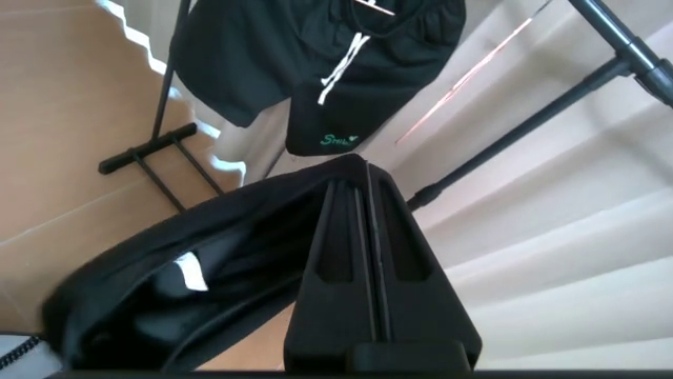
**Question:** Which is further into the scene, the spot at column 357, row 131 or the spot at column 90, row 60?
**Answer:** The spot at column 90, row 60.

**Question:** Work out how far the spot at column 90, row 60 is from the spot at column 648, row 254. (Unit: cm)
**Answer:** 192.1 cm.

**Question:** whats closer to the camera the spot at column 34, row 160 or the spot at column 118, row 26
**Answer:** The spot at column 34, row 160.

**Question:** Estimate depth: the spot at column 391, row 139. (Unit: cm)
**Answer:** 95.2 cm.

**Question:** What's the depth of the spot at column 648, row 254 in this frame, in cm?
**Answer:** 70.8 cm.

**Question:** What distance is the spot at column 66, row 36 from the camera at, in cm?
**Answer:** 140.9 cm.

